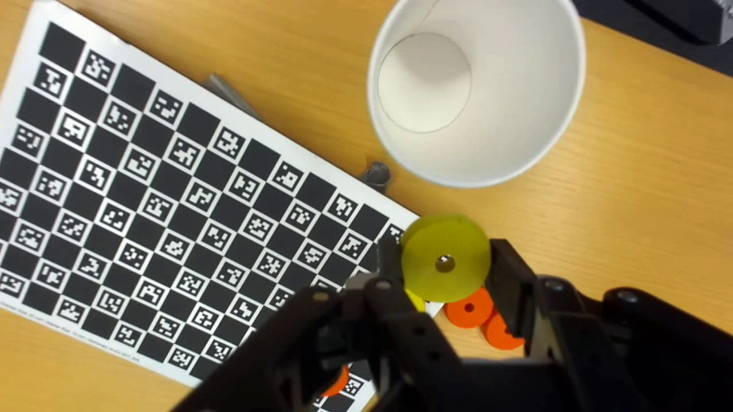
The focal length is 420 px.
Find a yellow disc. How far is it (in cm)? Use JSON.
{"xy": [446, 249], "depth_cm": 16.1}
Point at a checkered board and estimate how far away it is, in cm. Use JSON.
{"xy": [176, 216], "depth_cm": 26.9}
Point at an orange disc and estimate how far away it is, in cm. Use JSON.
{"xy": [497, 335], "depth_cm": 31.9}
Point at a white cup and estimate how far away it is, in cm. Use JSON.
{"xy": [477, 78], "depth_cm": 26.0}
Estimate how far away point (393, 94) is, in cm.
26.6
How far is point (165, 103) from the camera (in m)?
0.245
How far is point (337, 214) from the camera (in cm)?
27.2
